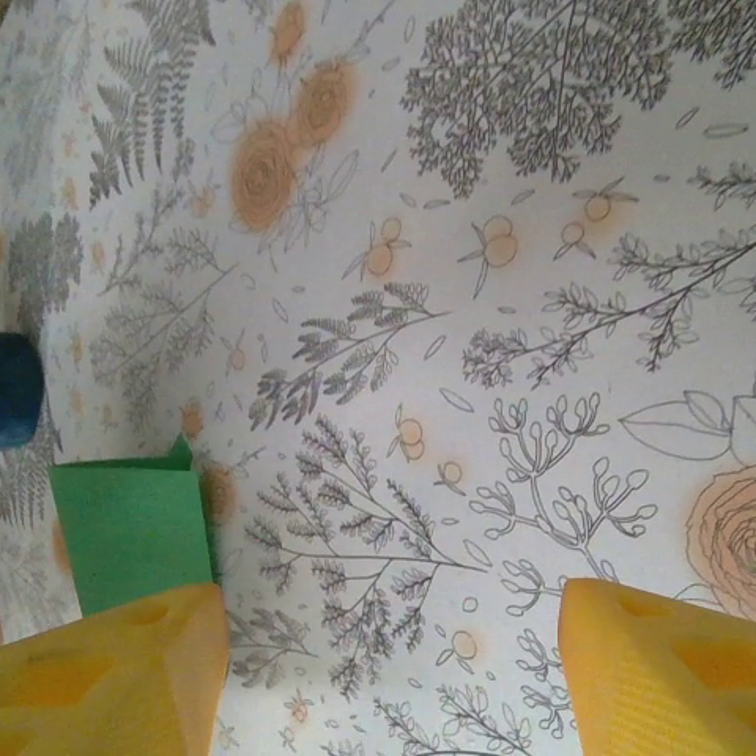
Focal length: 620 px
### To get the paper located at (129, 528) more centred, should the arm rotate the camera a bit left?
yes

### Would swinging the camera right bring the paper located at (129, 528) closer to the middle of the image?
no

